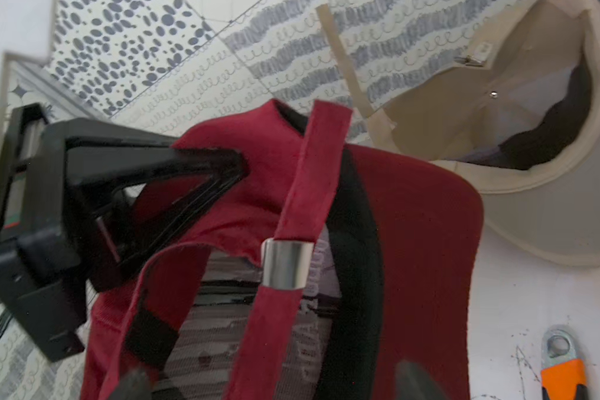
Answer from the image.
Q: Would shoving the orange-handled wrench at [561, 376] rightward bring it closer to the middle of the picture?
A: no
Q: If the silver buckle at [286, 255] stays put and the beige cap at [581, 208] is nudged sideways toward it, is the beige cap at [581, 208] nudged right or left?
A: left
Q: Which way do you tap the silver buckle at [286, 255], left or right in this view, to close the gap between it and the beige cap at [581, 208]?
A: right
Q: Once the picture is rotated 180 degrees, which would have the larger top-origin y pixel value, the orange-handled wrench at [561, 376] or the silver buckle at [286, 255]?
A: the silver buckle
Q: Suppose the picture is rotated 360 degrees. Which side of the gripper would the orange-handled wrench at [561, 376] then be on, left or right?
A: right
